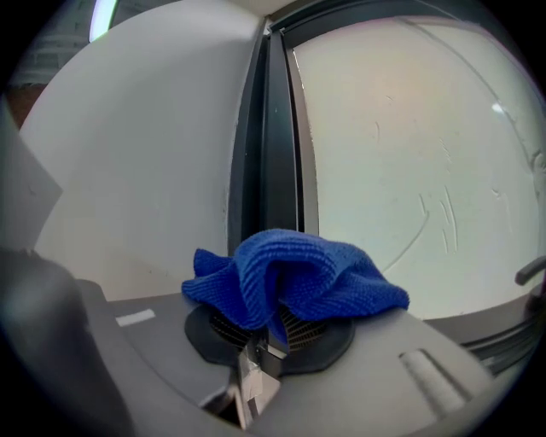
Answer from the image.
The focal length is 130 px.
In camera coordinates, point (163,254) has a depth of 11 cm.
Comparing how far point (275,215) and point (258,143) are from the camera, the farther is point (258,143).
distance from point (275,215) to point (161,199) is roughly 13 cm
From where the picture was taken, point (315,126) is about 20 cm away.
Point (213,242) lies at roughly 15 cm from the camera.
A string stretched from point (163,254) to point (315,126) would measure 30 cm.
